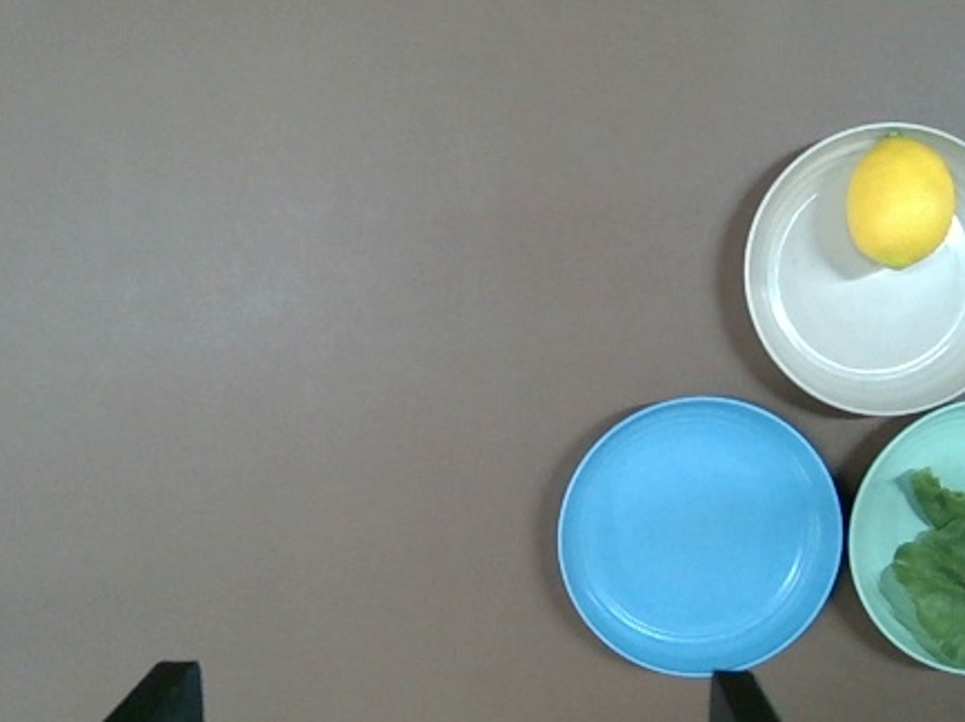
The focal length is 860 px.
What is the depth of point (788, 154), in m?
0.60
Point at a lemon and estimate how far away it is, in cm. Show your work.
Position in the image: (901, 183)
Edges: (871, 259), (927, 148)
Size in pixels = sqrt((927 - 871)^2 + (259 - 148)^2) = 124 px
True size ≈ 7.8 cm
Distance = focal length * true size / size in pixels = 860 * 7.8 / 124 = 54.1 cm
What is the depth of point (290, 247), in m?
0.61
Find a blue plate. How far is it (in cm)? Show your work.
Position in the image: (699, 520)
Edges: (559, 537), (841, 537)
Size in pixels = 841 - 559 = 282 px
True size ≈ 19.8 cm
Distance = focal length * true size / size in pixels = 860 * 19.8 / 282 = 60.4 cm
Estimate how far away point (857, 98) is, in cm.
60.1
